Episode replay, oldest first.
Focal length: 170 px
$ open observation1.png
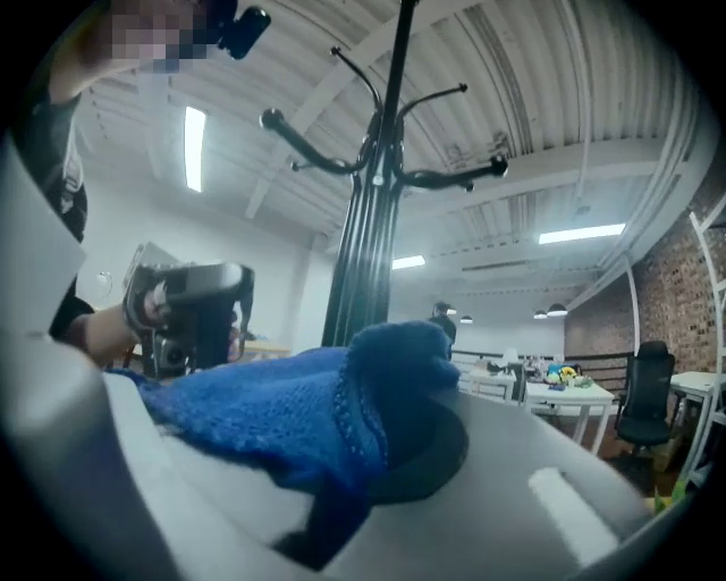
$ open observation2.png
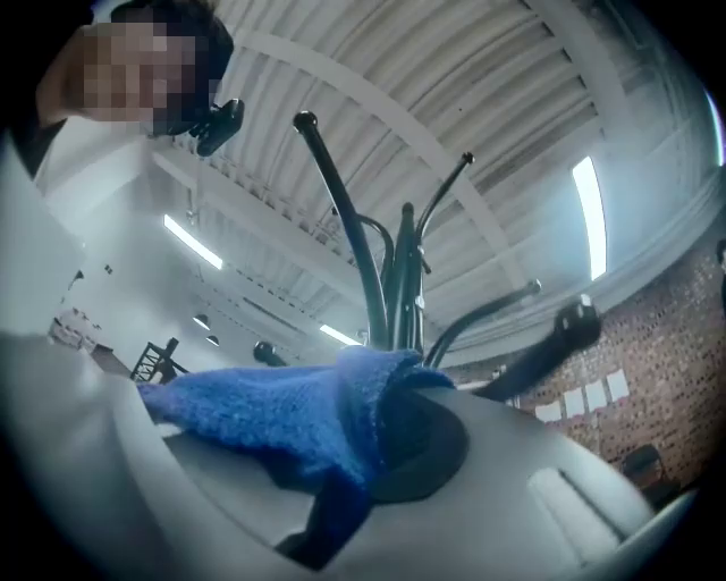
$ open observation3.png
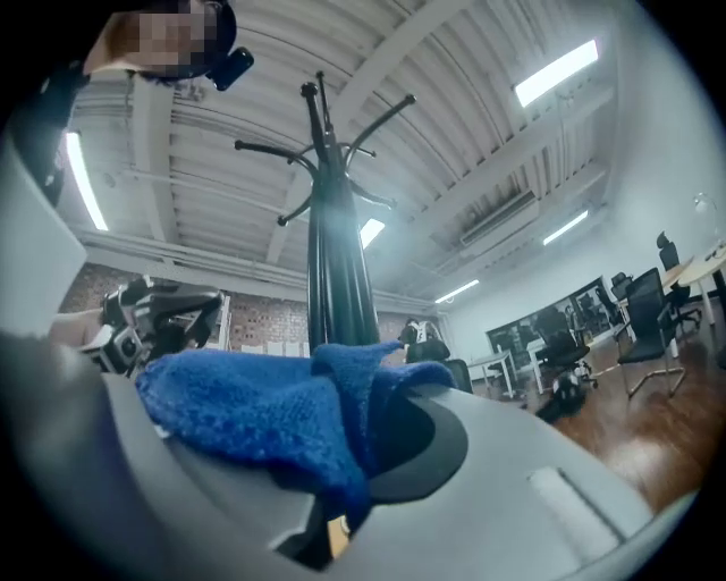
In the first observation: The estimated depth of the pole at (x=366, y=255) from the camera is 15 centimeters.
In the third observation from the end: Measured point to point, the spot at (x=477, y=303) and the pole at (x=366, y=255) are 660 centimeters apart.
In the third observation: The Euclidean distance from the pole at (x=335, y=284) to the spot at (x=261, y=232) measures 265 centimeters.
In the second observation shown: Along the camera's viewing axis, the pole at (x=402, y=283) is 16 centimeters out.
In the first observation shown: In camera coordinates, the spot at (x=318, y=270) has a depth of 344 centimeters.
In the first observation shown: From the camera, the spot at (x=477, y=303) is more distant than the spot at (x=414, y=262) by 264 centimeters.
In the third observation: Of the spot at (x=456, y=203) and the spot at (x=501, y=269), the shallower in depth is the spot at (x=456, y=203).
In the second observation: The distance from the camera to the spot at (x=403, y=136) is 100 centimeters.
